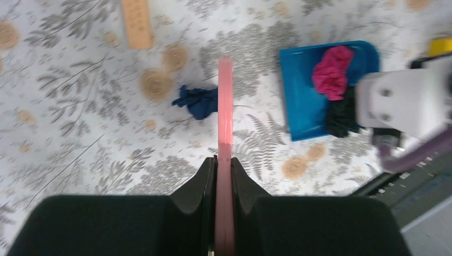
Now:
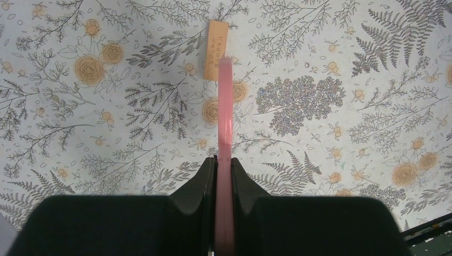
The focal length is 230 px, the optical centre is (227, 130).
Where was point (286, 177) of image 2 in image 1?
[253, 143]
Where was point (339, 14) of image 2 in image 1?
out of view
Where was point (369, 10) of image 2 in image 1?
out of view
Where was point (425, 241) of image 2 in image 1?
[401, 177]
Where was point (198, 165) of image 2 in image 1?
[151, 151]
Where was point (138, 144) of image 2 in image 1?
[74, 141]
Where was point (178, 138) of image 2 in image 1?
[120, 125]
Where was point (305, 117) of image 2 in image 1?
[261, 73]
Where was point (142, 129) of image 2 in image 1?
[73, 123]
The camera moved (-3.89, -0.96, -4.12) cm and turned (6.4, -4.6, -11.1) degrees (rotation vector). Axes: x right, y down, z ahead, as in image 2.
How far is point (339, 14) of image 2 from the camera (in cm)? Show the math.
Match in image 1: out of view, so can't triangulate
Depth by eye ≈ 30.8 cm
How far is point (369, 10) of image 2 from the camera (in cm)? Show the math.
Match in image 1: out of view, so can't triangulate
Depth by eye ≈ 30.9 cm
